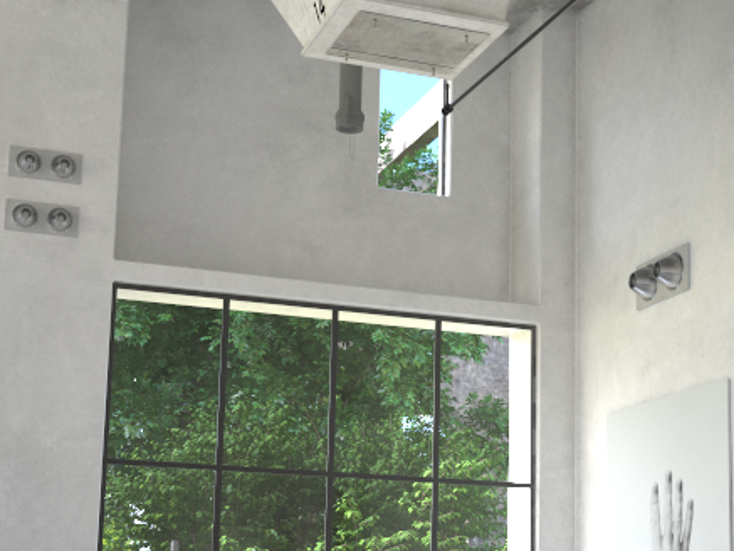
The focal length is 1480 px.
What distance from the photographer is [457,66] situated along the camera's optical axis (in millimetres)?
11300

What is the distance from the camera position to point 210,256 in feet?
51.8

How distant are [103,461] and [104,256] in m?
2.00

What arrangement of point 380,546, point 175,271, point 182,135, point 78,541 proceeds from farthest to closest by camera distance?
point 380,546 > point 182,135 > point 175,271 > point 78,541

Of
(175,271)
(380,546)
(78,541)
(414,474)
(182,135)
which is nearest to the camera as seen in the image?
(78,541)

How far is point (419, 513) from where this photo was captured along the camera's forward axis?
33.1m

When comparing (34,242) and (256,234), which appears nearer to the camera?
(34,242)

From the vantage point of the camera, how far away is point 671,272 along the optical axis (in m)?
13.9

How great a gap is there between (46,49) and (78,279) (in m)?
2.31

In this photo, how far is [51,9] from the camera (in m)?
15.0

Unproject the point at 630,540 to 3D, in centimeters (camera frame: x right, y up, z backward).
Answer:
(260, -261, -1429)

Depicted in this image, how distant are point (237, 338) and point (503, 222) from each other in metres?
16.7

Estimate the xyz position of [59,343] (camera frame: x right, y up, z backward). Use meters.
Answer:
(-2.92, -0.66, -14.30)

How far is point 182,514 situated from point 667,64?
16.5 meters

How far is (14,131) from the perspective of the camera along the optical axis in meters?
14.6

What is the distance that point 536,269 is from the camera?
1617 cm

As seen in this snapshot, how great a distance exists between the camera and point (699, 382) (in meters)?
13.4

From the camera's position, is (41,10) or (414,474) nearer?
(41,10)

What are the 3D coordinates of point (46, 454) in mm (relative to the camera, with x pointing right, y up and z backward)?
(-3004, -1692, -14020)

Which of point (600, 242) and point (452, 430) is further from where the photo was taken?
point (452, 430)

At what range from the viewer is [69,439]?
1412 cm

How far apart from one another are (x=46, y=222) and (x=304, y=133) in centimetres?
325

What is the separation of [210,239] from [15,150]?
7.46ft
